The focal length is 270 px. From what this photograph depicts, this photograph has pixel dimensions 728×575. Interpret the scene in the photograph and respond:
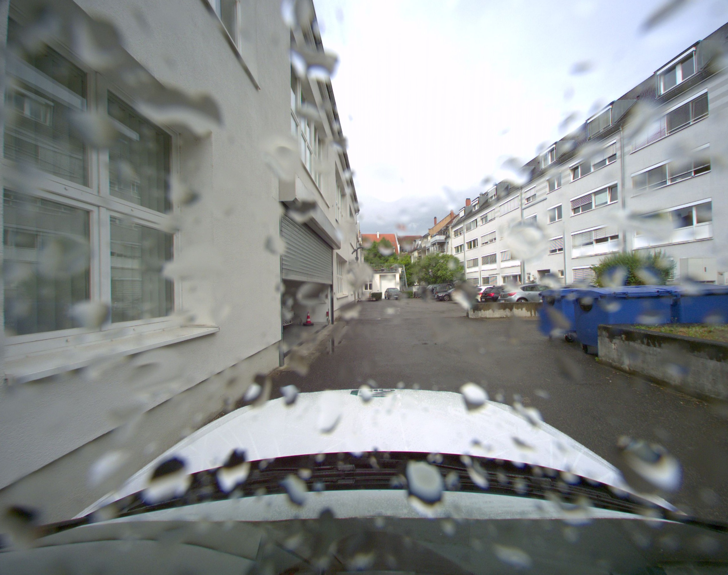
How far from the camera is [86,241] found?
2.15 m

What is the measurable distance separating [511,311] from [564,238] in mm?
19062

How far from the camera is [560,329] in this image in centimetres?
687

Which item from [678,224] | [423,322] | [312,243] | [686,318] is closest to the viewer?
[686,318]

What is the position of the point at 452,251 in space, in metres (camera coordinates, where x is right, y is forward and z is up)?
(16.12, 52.44, 6.59)

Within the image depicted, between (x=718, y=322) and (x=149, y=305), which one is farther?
(x=718, y=322)

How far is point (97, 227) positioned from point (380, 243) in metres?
70.9

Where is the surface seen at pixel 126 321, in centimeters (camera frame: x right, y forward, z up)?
(-234, 263, -34)

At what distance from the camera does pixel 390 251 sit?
72.5m

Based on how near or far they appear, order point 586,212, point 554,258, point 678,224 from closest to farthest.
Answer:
point 678,224 < point 586,212 < point 554,258

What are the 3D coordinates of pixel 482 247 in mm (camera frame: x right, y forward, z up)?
(17069, 40998, 5647)

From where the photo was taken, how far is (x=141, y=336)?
2613 millimetres

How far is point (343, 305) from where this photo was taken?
50.3ft

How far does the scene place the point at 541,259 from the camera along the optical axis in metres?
28.6

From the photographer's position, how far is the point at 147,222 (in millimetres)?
2782

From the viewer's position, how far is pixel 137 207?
2647mm

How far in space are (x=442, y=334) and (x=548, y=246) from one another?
2537 centimetres

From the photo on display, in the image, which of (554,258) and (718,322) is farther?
(554,258)

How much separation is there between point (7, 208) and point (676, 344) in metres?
6.39

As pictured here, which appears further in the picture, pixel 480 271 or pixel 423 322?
pixel 480 271

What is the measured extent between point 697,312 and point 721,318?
45 centimetres

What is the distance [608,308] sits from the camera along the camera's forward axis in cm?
494

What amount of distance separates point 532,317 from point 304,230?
9846mm
